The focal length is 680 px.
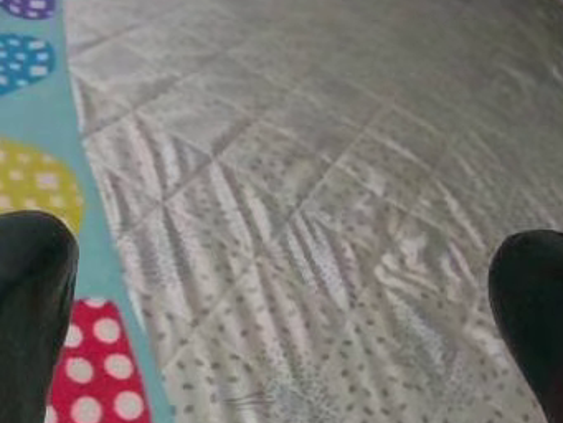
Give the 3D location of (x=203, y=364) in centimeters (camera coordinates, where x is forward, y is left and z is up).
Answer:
(49.7, 5.8, -11.4)

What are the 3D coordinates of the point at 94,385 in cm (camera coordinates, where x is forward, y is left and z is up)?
(44.4, 12.6, -11.7)

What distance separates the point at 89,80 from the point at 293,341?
0.350m

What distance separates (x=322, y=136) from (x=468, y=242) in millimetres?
202

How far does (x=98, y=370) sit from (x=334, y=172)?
0.375 metres

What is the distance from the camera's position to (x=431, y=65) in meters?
1.073

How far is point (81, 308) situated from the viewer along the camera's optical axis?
0.481 metres

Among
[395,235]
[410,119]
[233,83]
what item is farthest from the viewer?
[410,119]

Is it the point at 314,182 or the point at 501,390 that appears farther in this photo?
the point at 314,182

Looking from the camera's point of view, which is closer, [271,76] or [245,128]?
[245,128]

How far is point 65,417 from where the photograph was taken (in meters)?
0.421

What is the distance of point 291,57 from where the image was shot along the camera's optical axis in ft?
2.956

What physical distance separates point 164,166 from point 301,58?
345 millimetres

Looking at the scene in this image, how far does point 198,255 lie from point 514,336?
485mm

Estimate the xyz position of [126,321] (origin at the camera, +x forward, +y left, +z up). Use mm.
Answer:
(491, 115, -82)

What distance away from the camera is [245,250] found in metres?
0.599

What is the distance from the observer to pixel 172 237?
0.575m

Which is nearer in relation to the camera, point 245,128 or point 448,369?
point 448,369

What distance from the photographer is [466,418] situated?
0.561 m

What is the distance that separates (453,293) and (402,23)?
2.045 ft

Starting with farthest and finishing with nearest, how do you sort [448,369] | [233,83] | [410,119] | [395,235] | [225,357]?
[410,119] → [233,83] → [395,235] → [448,369] → [225,357]

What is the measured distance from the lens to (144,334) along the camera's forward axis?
0.491 meters

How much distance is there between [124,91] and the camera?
0.699 metres
